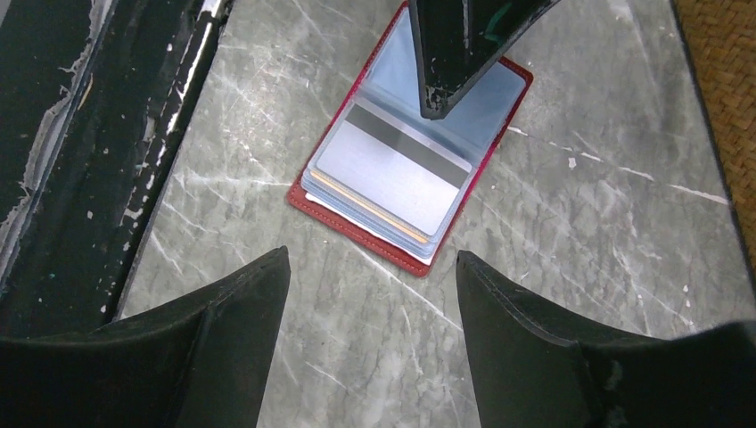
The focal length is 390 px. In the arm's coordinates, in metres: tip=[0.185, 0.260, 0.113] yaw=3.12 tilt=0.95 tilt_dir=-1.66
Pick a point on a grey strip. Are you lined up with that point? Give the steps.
Grey strip: at (360, 118)
Spot straight below the gripper: (362, 252)
Gap right in the image ≈ -0.002 m
Gap up in the image ≈ 0.085 m
Image right, in the arm's axes = (cos(yaw), sin(yaw)) = (cos(3.12), sin(3.12)) = (-1.000, 0.022)
Image up, in the arm's axes = (-sin(yaw), cos(yaw)) = (-0.022, -1.000)
Move = gap right × image right + gap up × image up = -0.002 × (-1.000, 0.022) + 0.085 × (-0.022, -1.000) = (0.000, -0.085) m
Goal = tip + move = (0.185, 0.260) + (0.000, -0.085) = (0.185, 0.175) m
Length of the move = √(0.000² + (-0.085)²) = 0.085 m
Lined up (within 0.02 m)? 0.085 ≥ 0.02, so no
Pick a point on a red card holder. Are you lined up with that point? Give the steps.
Red card holder: at (392, 253)
Spot straight below the gripper: (362, 252)
Gap right in the image ≈ 0.020 m
Gap up in the image ≈ -0.001 m
Image right, in the arm's axes = (cos(yaw), sin(yaw)) = (cos(3.12), sin(3.12)) = (-1.000, 0.022)
Image up, in the arm's axes = (-sin(yaw), cos(yaw)) = (-0.022, -1.000)
Move = gap right × image right + gap up × image up = 0.020 × (-1.000, 0.022) + (-0.001) × (-0.022, -1.000) = (-0.020, 0.001) m
Goal = tip + move = (0.185, 0.260) + (-0.020, 0.001) = (0.165, 0.261) m
Length of the move = √((-0.020)² + 0.001²) = 0.02002 m
Lined up (within 0.02 m)? 0.02002 ≥ 0.02, so no
